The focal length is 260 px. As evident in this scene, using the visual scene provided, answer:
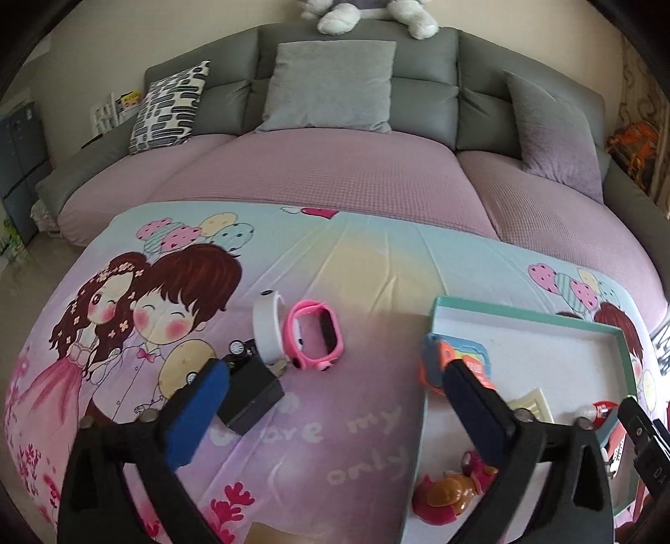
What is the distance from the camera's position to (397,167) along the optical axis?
0.464 metres

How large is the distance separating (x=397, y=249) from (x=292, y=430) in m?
0.221

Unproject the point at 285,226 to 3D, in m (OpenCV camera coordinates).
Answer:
(-0.063, -0.080, 0.323)

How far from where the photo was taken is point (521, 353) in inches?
7.68

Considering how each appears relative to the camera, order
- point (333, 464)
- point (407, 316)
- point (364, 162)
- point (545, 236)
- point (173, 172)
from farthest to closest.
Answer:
point (173, 172) > point (364, 162) > point (545, 236) > point (407, 316) > point (333, 464)

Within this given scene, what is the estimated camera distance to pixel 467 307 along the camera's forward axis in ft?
0.687

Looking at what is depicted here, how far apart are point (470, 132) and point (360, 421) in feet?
2.973

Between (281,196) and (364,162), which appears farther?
(364,162)

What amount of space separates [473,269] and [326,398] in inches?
8.59

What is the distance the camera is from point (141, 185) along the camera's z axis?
1.747 feet

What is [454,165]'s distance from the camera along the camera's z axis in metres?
0.551

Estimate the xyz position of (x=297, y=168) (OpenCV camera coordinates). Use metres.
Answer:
(-0.071, -0.234, 0.458)

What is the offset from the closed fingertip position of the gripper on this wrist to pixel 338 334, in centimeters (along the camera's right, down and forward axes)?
(0.4, 0.2, 7.7)

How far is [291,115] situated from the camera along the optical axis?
617 mm

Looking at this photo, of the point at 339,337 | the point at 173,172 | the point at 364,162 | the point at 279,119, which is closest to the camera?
the point at 339,337

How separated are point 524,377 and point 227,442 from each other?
26.1 centimetres

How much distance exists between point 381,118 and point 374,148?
19.6 centimetres

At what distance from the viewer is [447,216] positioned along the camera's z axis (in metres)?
0.372

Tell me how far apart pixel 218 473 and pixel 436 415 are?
17.3 centimetres

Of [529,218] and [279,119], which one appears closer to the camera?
[529,218]

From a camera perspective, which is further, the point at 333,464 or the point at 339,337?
the point at 339,337

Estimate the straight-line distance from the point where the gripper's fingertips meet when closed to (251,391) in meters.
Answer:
0.068

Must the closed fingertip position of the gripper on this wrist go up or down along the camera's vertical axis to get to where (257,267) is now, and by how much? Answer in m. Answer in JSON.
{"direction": "up", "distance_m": 0.058}

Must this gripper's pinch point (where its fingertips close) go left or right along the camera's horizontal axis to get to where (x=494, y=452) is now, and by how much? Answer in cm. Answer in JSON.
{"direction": "right", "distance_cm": 5.4}

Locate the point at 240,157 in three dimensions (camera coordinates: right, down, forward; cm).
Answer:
(-22.2, -30.9, 52.4)

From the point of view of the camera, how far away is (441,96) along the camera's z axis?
63.2 centimetres

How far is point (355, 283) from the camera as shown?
258mm
